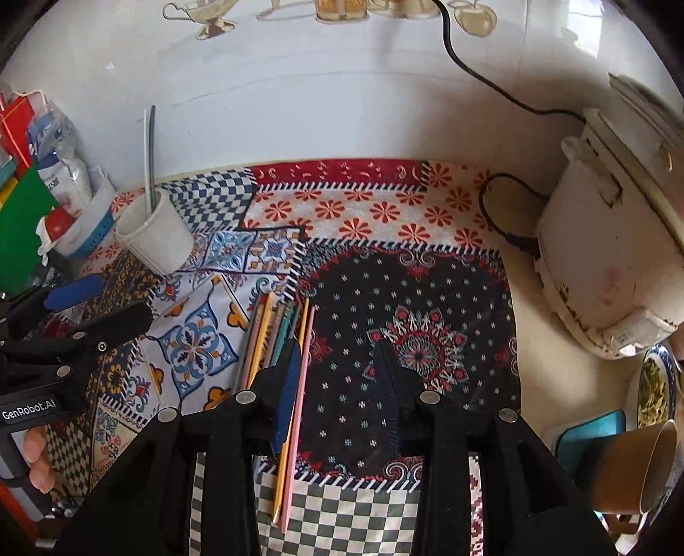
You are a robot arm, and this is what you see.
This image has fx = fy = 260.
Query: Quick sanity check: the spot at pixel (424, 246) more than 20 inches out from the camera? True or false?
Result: false
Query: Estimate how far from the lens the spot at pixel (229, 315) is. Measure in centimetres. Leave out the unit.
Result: 28.1
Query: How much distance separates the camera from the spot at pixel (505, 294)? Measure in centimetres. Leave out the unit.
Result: 26.0
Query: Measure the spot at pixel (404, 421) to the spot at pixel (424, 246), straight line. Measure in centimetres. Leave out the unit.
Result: 26.3
